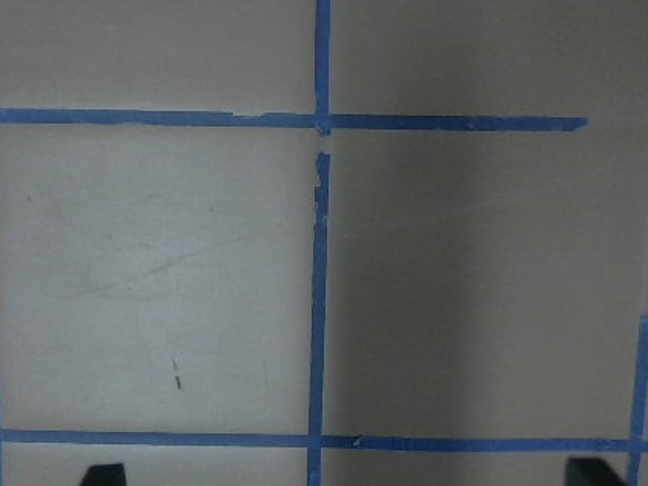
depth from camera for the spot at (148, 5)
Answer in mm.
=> 483mm.
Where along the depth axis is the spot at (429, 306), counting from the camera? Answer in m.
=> 0.531m.
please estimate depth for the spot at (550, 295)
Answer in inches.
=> 21.0in.
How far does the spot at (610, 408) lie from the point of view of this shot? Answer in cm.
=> 55.2cm.
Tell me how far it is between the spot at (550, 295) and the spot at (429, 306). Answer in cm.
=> 8.8cm.
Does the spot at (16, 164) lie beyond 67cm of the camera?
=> No.
